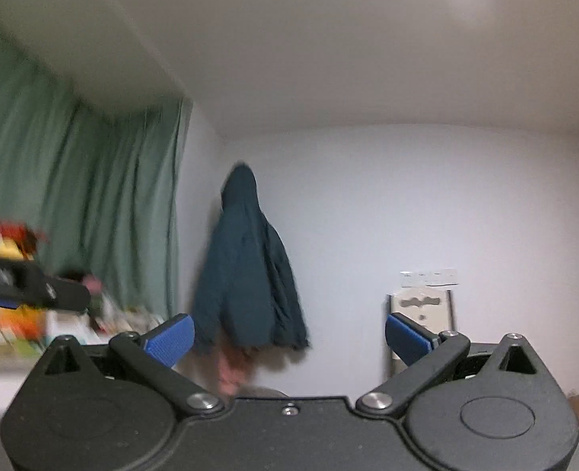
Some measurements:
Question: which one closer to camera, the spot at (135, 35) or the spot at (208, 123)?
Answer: The spot at (135, 35).

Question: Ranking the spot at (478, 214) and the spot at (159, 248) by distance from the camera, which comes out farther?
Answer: The spot at (478, 214).

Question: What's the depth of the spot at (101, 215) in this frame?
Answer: 1.41 m.

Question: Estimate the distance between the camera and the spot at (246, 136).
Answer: 1.93 m.

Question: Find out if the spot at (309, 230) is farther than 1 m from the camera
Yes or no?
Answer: Yes.

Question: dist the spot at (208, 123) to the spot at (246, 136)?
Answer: 0.30 m.

